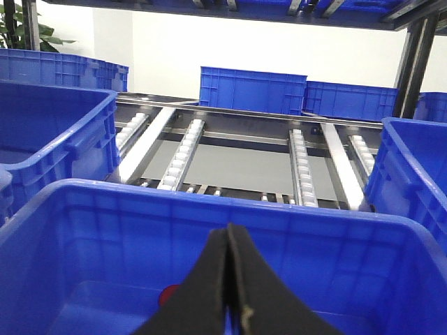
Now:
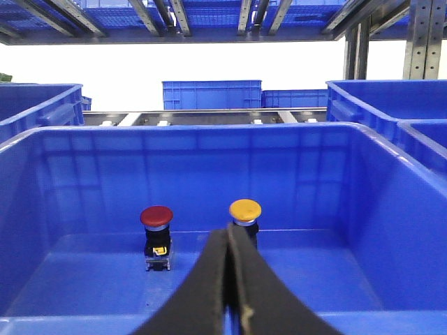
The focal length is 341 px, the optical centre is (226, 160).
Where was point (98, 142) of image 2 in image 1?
[123, 203]
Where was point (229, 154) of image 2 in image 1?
[263, 233]
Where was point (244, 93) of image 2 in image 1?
[286, 88]
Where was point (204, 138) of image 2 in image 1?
[238, 214]
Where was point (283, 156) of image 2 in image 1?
[324, 244]
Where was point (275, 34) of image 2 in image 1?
[329, 17]
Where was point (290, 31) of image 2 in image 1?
[347, 15]
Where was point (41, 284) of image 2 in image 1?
out of view
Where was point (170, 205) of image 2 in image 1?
hidden
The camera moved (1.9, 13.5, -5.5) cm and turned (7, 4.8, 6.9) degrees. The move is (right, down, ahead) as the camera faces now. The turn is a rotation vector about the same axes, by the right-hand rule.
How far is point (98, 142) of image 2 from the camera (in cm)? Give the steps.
In image 1: (123, 203)
Lens distortion: small
Without the rotation = (123, 203) rotated by (-7, -4.8, -6.9) degrees = (97, 263)
Disparity in y = 263 − 142 = 121 px
Pixels from centre = 263 − 160 = 103 px
Depth = (focal length × move down − pixels from centre × move ahead) ÷ disparity = (341 × 13.5 − 103 × (-5.5)) ÷ 121 = (4603.5 − (-566.5)) ÷ 121 = 5170 ÷ 121 = 42.7 cm
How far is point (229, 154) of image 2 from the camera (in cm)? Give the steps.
In image 1: (263, 233)
Lens distortion: small
Without the rotation = (263, 233) rotated by (-7, -4.8, -6.9) degrees = (246, 274)
Disparity in y = 274 − 154 = 120 px
Pixels from centre = 274 − 160 = 114 px
Depth = (focal length × move down − pixels from centre × move ahead) ÷ disparity = (341 × 13.5 − 114 × (-5.5)) ÷ 120 = (4603.5 − (-627)) ÷ 120 = 5230.5 ÷ 120 = 43.6 cm
